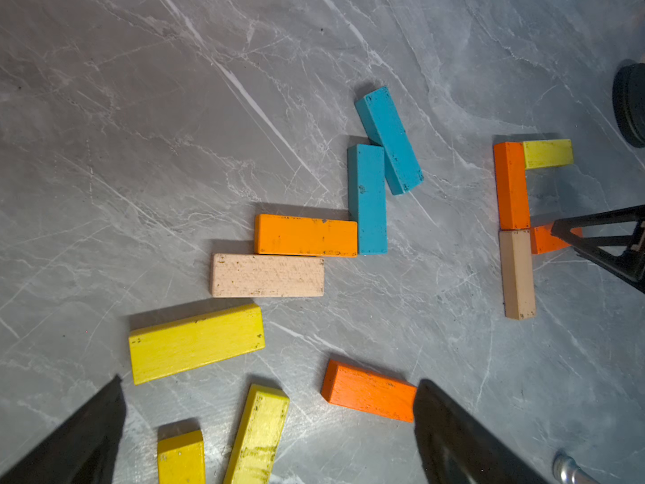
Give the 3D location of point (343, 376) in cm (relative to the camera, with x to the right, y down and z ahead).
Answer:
(1.4, 10.0, 25.1)

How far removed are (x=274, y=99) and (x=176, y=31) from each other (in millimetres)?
85

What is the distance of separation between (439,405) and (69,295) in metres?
0.206

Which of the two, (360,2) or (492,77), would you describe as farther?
(492,77)

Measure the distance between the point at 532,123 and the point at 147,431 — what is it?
495mm

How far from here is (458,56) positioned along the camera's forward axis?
1.141 feet

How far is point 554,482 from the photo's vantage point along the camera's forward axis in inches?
15.90

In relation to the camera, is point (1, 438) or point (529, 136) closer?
point (1, 438)

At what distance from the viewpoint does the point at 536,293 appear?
0.397 meters

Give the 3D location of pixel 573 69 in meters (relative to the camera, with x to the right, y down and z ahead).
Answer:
(0.326, -0.215, 0.452)

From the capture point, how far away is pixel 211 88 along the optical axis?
0.214 m

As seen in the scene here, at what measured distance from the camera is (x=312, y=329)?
25.3 centimetres

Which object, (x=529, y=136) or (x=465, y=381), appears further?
(x=529, y=136)

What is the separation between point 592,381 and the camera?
1.464ft

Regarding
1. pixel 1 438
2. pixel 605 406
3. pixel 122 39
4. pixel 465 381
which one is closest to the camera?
pixel 1 438

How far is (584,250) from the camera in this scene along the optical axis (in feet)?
1.205

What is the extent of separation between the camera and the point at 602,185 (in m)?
0.475

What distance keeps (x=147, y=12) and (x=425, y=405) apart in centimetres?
27.0

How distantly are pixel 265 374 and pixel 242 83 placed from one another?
214 mm

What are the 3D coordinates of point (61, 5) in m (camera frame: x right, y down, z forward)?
(-0.171, -0.146, 0.165)

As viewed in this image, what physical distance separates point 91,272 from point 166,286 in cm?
4.7

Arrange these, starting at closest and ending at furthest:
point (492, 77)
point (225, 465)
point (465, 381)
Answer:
1. point (225, 465)
2. point (465, 381)
3. point (492, 77)

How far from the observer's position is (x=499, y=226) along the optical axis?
14.60 inches
